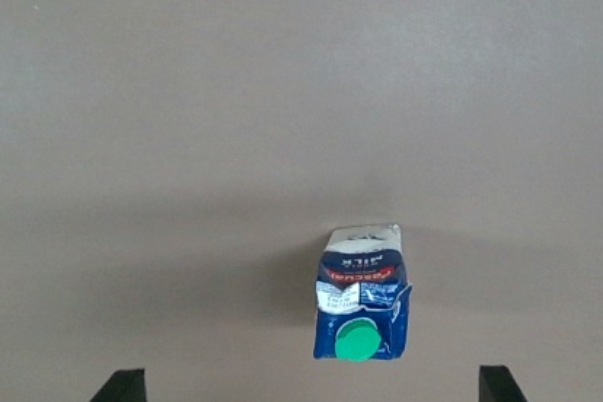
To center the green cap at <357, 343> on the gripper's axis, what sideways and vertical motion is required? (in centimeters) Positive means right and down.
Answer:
1.9, 9.6
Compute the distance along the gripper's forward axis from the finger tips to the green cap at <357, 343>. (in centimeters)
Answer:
24.4
